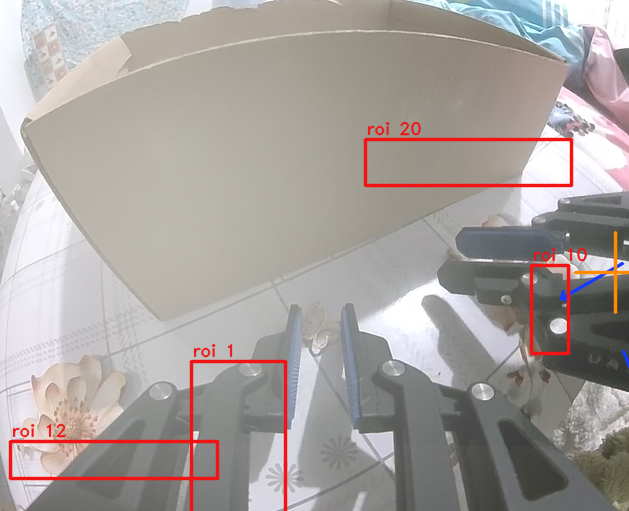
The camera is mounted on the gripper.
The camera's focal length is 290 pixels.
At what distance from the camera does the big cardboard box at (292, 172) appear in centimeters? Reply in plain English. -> Estimated at 9.7 cm.
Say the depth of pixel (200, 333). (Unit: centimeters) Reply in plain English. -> Depth: 12.9 cm.
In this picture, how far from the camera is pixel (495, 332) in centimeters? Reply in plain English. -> 12.6 cm or so.
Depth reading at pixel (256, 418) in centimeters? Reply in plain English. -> Its depth is about 6.8 cm.
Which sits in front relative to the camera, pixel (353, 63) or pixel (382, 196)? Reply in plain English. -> I'd say pixel (353, 63).
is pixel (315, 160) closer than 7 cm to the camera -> no
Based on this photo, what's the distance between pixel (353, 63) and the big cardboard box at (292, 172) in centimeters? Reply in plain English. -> About 4.2 cm, straight-line.
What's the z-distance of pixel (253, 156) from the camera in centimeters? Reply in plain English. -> About 8.4 cm from the camera.
